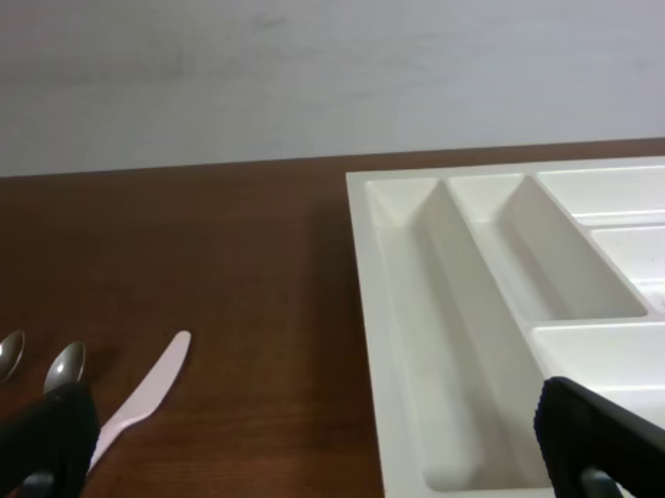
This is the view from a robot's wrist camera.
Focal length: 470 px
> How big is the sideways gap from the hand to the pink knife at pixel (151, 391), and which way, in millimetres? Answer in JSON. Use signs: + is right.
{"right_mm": -112}
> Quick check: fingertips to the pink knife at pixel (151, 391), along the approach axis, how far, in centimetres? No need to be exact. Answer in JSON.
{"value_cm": 16}
